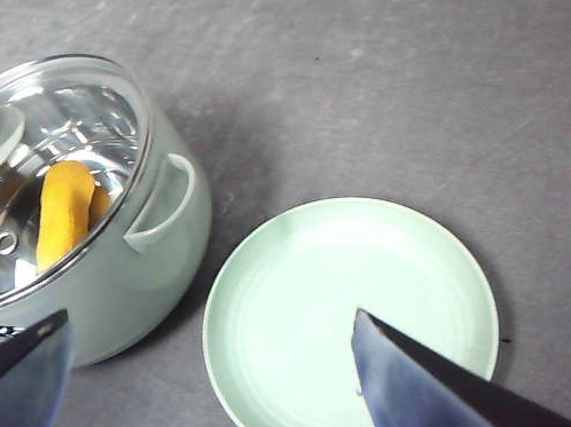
Tell me the gap between the fingertips and the steamer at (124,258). Give it in cm. Reply in plain English. The steamer sits 22.8 centimeters from the gripper's fingertips.
